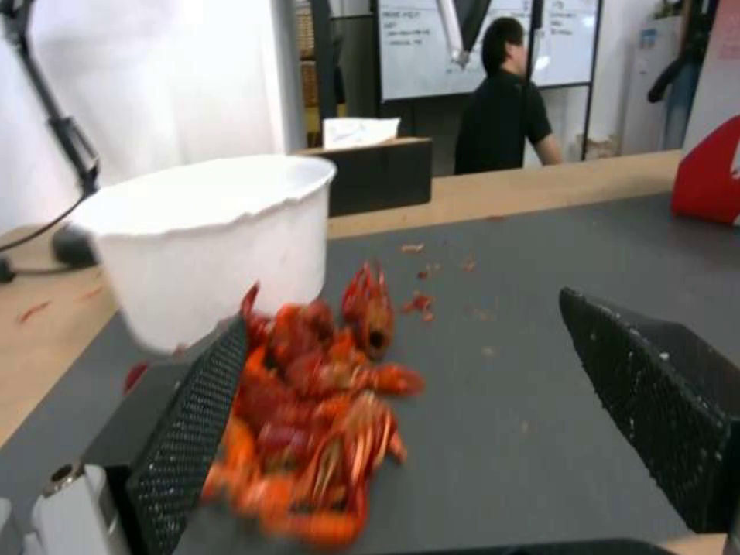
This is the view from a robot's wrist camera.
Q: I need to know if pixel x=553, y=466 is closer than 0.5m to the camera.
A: yes
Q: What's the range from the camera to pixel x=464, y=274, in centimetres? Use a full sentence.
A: Looking through the camera, pixel x=464, y=274 is about 40.0cm away.
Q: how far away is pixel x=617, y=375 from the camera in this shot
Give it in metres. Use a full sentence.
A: From the lens, pixel x=617, y=375 is about 0.093m away.
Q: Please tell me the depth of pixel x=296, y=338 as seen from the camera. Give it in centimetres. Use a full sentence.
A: The distance from the camera to pixel x=296, y=338 is 27.2cm.
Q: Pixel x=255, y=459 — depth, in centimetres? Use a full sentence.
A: The range from the camera to pixel x=255, y=459 is 20.5cm.
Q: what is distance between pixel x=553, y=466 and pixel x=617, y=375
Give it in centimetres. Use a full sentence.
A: The direct distance between pixel x=553, y=466 and pixel x=617, y=375 works out to 13.3cm.
